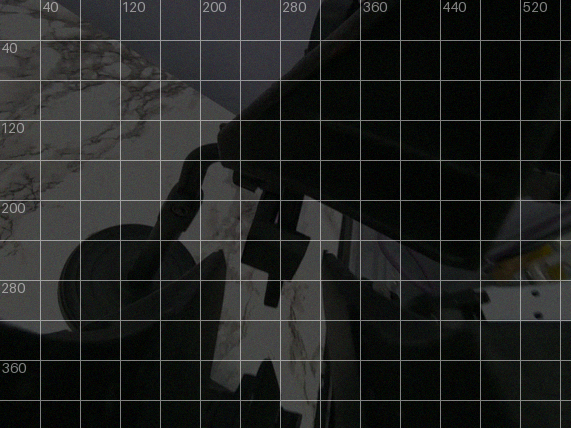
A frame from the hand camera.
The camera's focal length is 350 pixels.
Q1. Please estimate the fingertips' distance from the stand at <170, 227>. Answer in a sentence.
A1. The straight-line distance between the gripper tips and the stand at <170, 227> is 89 mm.

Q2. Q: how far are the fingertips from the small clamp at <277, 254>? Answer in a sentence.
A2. Distance from the claw tips to the small clamp at <277, 254> is estimated at 12 mm.

